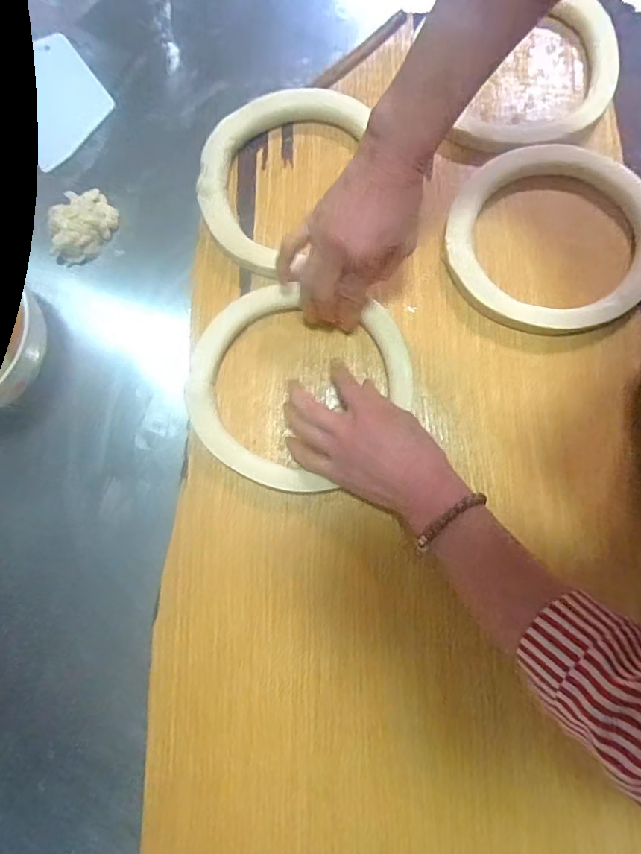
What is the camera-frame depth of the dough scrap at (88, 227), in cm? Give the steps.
Edges: (83, 192), (83, 264)
Real size parallel to the image plane ≈ 7.0 cm
Size in the image = 264 - 192 = 72 px
Focal length ≈ 480 px
Distance = focal length × real size / size in the image = 480 × 7.0 / 72 = 46.7 cm
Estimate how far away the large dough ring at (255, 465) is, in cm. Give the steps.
Edges: (185, 389), (413, 389)
Real size parallel to the image plane ≈ 20.6 cm
Size in the image = 413 - 185 = 228 px
Distance = focal length × real size / size in the image = 480 × 20.6 / 228 = 43.4 cm
